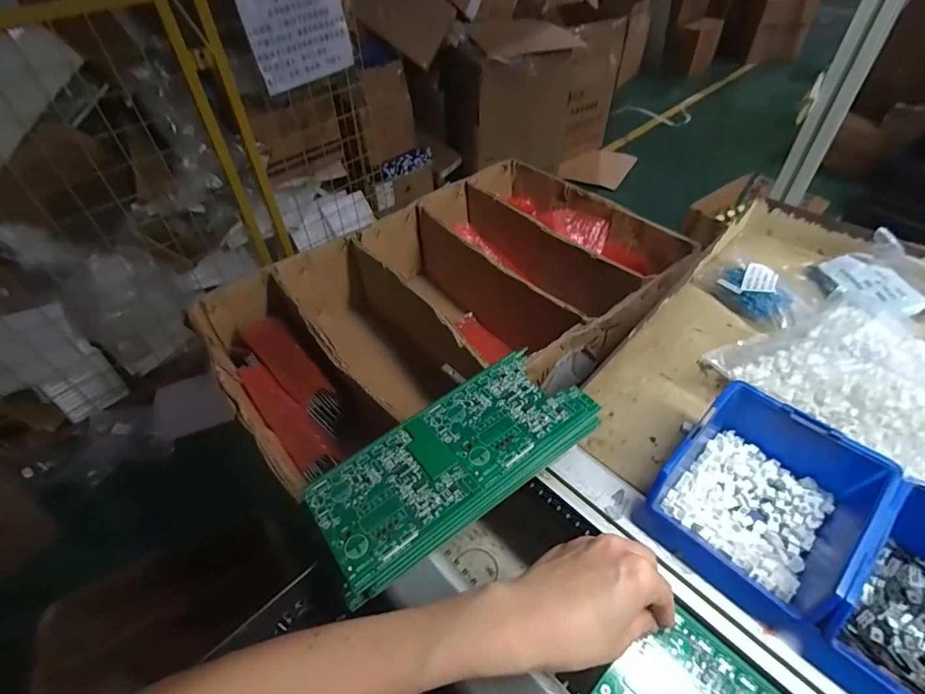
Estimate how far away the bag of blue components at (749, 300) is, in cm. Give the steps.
Opposite edges: (724, 266), (790, 323)
True size: about 9.5 cm
Size in the image = sqrt((790 - 724)^2 + (323 - 266)^2) = 87 px
Focal length: about 460 px
Distance = focal length * true size / size in the image = 460 * 9.5 / 87 = 50.2 cm
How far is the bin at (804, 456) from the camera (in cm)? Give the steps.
Opposite edges: (677, 447), (859, 567)
True size: about 16.3 cm
Size in the image = sqrt((859 - 677)^2 + (567 - 447)^2) = 218 px
Distance = focal length * true size / size in the image = 460 * 16.3 / 218 = 34.4 cm
